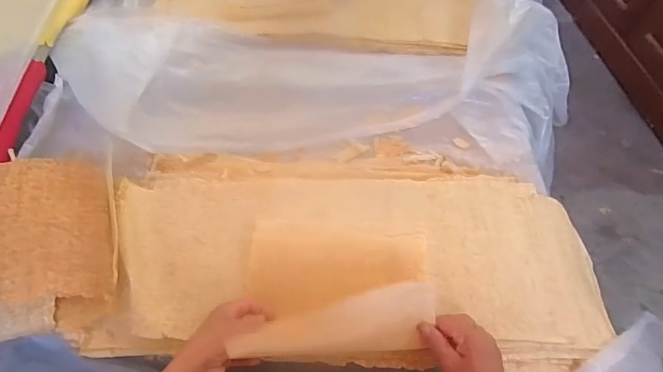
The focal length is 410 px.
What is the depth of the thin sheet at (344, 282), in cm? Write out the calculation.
Opposite edges: (246, 289), (435, 297)
Real span ≈ 25.5 cm
Span in pixels = √((435 − 246)² + (297 − 289)²) = 189 px
Depth = focal length × real span / span in pixels = 410 × 25.5 / 189 = 55.3 cm
